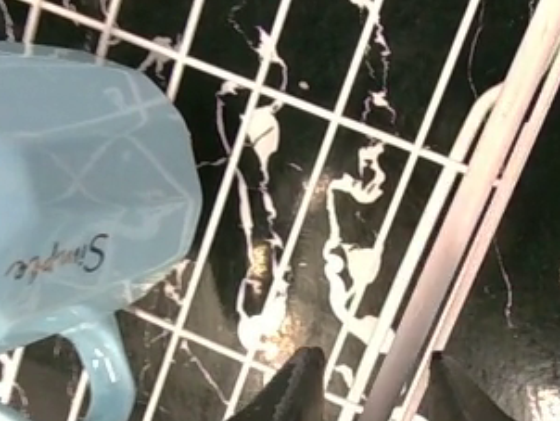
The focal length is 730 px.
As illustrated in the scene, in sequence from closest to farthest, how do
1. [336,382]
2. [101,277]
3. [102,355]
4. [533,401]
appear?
[101,277]
[102,355]
[533,401]
[336,382]

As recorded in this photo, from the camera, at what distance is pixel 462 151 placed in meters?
0.25

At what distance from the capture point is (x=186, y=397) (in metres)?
0.30

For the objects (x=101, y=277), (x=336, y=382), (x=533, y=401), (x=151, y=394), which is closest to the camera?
(x=101, y=277)

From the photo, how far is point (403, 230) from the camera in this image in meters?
0.26

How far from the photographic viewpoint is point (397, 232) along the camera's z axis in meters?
0.26

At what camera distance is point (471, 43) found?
24.9cm

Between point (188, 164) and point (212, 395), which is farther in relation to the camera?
point (212, 395)

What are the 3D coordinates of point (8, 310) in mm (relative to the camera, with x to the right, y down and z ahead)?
(-58, 22, 164)

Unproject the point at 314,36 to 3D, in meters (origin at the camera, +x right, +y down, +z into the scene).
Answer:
(0.013, -0.062, 0.267)

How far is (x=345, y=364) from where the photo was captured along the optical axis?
0.28 meters

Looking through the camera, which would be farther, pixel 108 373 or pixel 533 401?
pixel 533 401

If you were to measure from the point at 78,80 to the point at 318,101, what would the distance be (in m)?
0.09

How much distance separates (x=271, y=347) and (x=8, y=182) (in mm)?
148

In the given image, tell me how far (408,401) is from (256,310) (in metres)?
0.07

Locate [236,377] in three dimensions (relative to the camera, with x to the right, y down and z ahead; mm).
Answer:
(-17, 67, 290)

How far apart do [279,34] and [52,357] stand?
6.44 inches

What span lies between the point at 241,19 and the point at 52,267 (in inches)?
5.36

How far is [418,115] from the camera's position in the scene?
258mm

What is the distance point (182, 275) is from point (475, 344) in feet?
0.38

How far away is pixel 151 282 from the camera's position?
0.745ft

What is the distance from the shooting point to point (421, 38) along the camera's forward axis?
10.02 inches

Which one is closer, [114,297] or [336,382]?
[114,297]
